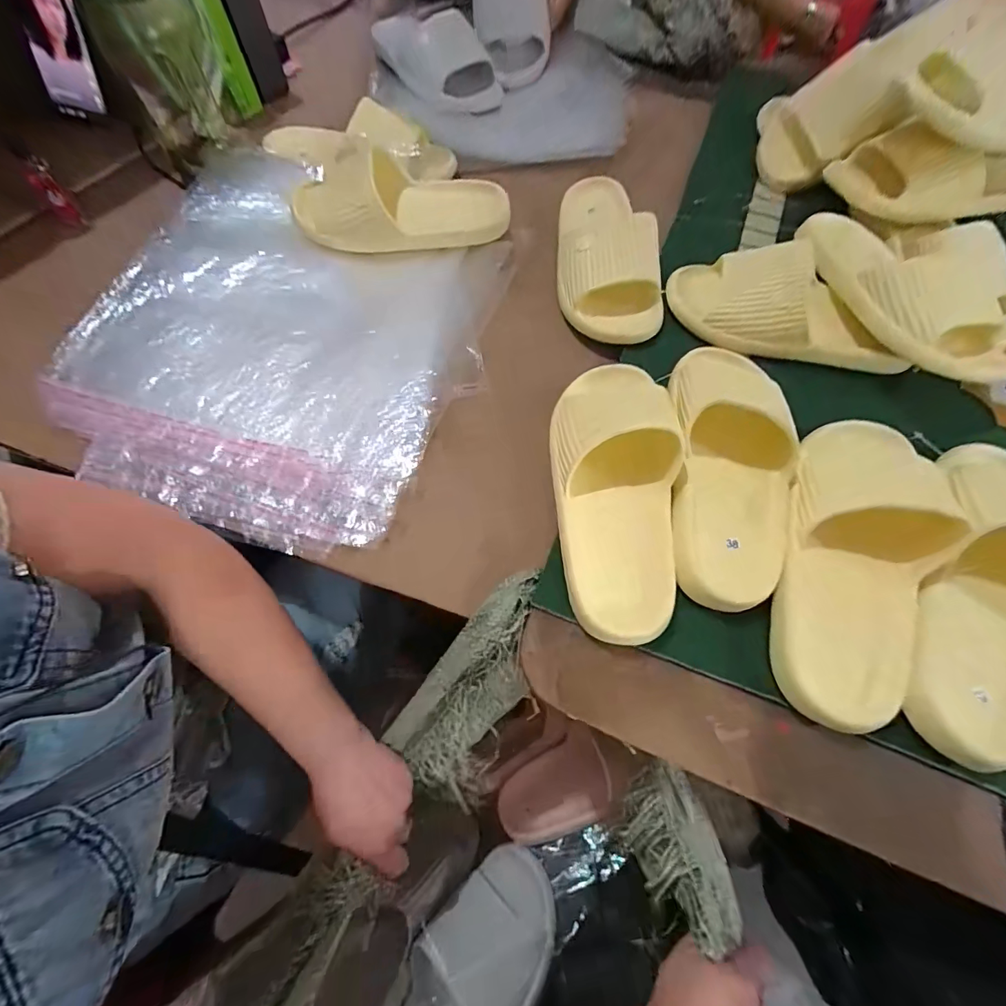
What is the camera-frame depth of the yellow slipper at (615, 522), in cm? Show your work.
Edge pixels: (615, 363), (615, 644)
Real size across the view ≈ 22.6 cm
Size in pixels = 644 - 363 = 281 px
Focal length ≈ 450 px
Depth = focal length · real size / size in pixels = 450 · 22.6 / 281 = 36.2 cm
